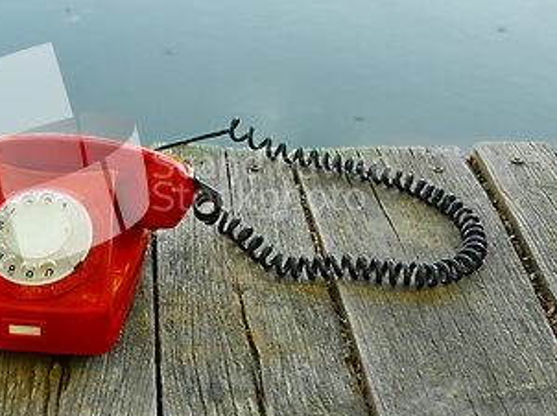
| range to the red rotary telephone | 116.0cm. |
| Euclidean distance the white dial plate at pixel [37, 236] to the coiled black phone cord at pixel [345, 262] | 27.3cm. |
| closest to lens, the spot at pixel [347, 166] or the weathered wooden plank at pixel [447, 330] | The weathered wooden plank at pixel [447, 330]. |
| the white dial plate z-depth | 116.0cm. |
